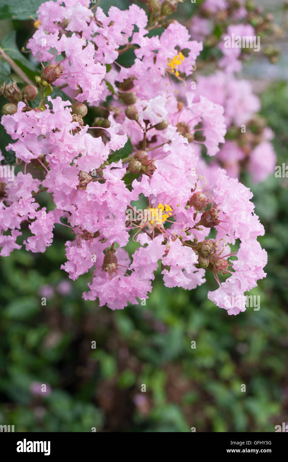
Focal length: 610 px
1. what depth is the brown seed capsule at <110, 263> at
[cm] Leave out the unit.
31.6
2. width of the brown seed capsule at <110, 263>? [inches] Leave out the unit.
0.3
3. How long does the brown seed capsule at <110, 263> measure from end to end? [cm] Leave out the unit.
1.5
